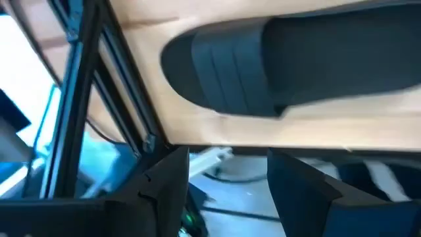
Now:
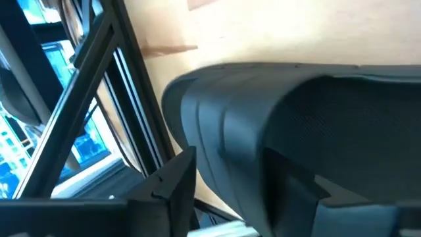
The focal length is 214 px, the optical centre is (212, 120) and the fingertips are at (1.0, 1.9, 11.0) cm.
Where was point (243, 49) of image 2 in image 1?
[215, 14]
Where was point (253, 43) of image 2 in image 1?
[216, 9]
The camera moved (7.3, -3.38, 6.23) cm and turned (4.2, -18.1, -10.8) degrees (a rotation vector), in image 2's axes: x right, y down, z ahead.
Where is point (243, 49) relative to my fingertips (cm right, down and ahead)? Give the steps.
Match in image 1: (215, 14)
Lens distortion: small
Without the rotation = (215, 14) rotated by (-4.2, 18.1, 10.8) degrees = (303, 35)
Shift in x = 303 - 243 = 60 px
Pixels from centre = 303 - 212 = 91 px
Depth = (focal length * move right - pixels from centre * move ahead) / shift = (214 * 7.3 - 91 * 6.23) / 60 = (1562.2 - 566.93) / 60 = 995.27 / 60 = 16.6 cm
Right of the camera = (x - centre x) * depth / focal length = (243 - 212) * 16.6 / 214 = 2.4 cm
Down from the camera = (y - centre y) * depth / focal length = (49 - 120) * 16.6 / 214 = -5.5 cm
Offset = (right, down, depth) - fingertips = (2.4, -5.5, 16.6) - (1.0, 1.9, 11.0) = (1.4, -7.4, 5.6) cm
Between the fingers? no
